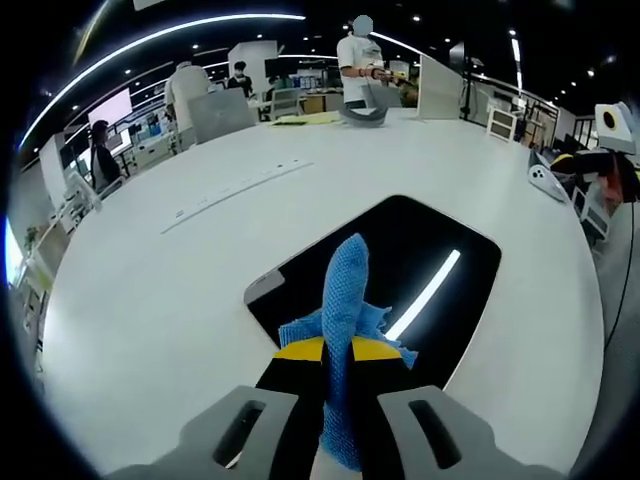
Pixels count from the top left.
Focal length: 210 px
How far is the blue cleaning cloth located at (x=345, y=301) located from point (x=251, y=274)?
4.1 inches
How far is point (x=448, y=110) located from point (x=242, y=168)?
52.1 inches
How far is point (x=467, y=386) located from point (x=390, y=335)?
2.8 inches
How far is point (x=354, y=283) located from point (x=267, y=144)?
20.2 inches
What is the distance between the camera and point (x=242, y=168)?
14.9 inches
